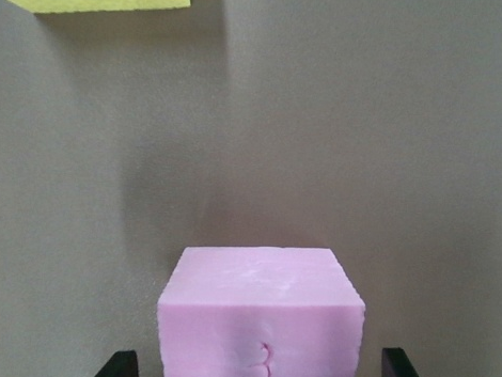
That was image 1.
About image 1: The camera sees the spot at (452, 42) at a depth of 16.6 centimetres.
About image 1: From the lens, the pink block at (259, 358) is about 10.7 centimetres away.
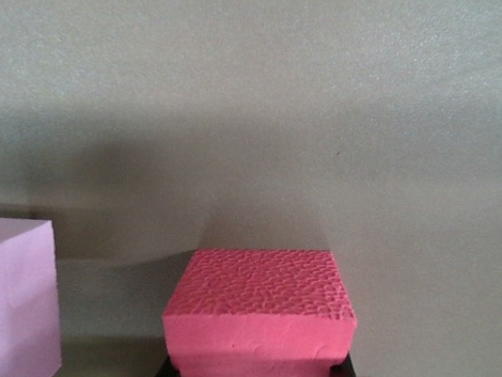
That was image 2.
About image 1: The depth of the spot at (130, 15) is 16.7 centimetres.
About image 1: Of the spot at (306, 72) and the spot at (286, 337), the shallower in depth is the spot at (286, 337).
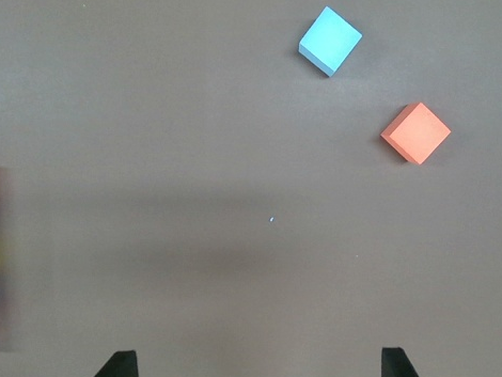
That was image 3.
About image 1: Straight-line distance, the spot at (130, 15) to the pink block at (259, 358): 13.6 centimetres.
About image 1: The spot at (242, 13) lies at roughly 16.6 centimetres from the camera.
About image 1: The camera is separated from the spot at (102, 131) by 17.4 centimetres.
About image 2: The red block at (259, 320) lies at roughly 12.1 centimetres from the camera.
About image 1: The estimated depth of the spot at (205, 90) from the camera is 17.1 centimetres.
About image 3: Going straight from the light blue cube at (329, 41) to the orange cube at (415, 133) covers 16.9 centimetres.
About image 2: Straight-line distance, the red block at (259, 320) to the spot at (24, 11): 14.5 centimetres.
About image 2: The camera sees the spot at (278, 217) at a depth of 17.9 centimetres.
